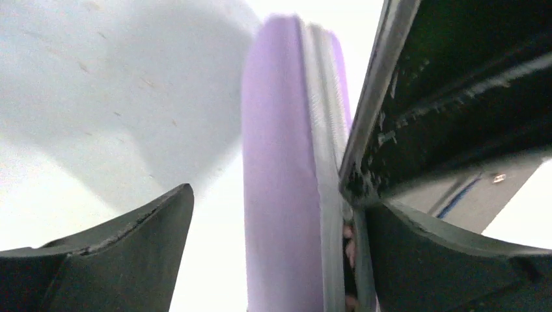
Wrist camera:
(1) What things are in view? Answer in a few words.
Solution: Lilac rounded object, black gripper parts, pale surface
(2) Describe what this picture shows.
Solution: A blurry close-up shows a rounded lilac object with a greyish edge between dark gripper fingers, with a large black shape at the upper right and a pale surface behind.
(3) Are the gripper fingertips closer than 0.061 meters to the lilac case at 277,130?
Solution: Yes.
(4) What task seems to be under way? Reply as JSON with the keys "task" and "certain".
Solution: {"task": "gripping or handling a rounded lilac object", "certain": false}
